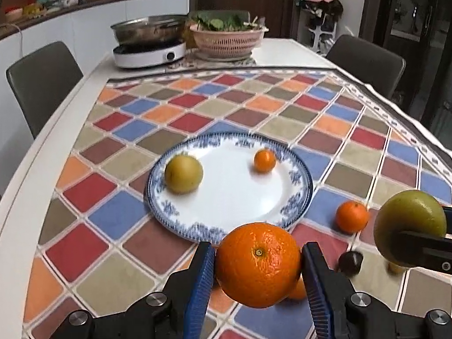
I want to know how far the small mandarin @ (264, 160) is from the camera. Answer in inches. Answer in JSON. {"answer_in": 14.5}
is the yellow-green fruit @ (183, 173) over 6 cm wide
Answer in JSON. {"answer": false}
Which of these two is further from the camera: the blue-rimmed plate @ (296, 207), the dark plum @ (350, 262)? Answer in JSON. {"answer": "blue-rimmed plate"}
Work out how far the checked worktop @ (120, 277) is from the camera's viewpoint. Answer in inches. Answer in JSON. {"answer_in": 9.5}
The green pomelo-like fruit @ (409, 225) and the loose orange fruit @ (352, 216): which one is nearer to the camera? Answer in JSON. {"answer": "green pomelo-like fruit"}
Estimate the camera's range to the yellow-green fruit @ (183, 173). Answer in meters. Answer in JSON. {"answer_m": 0.316}
